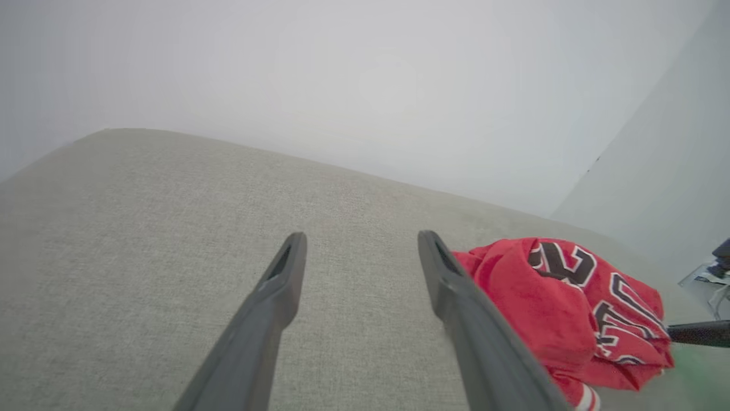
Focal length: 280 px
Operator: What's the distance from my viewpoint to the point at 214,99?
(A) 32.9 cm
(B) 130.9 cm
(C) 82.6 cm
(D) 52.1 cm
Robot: D
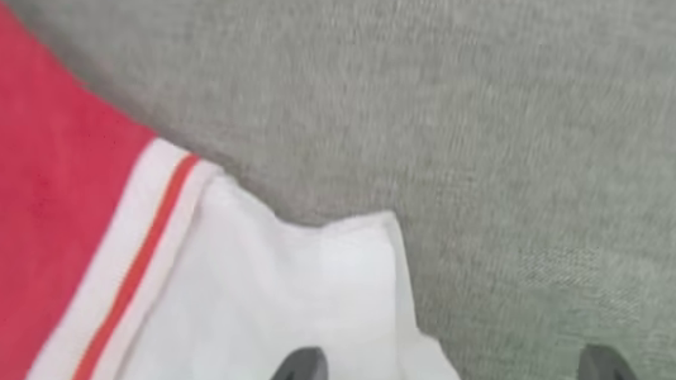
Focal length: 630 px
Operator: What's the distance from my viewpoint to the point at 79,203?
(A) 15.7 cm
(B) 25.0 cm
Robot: A
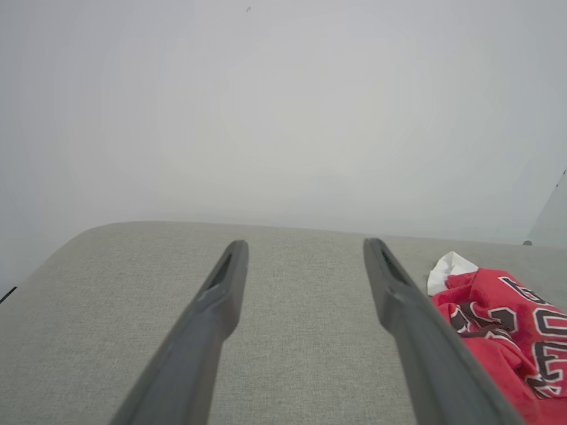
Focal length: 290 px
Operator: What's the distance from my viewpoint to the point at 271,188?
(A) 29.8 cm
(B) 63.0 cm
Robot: B
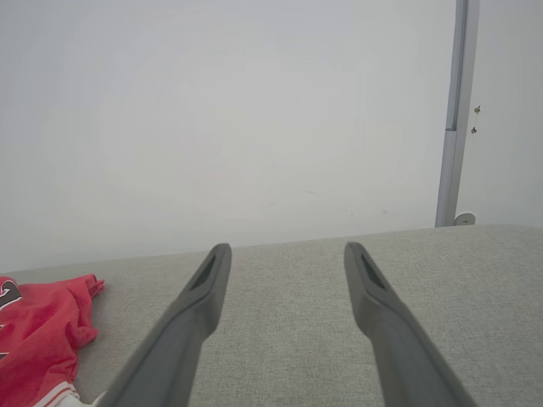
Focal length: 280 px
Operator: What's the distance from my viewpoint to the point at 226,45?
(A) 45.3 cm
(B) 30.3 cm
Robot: A
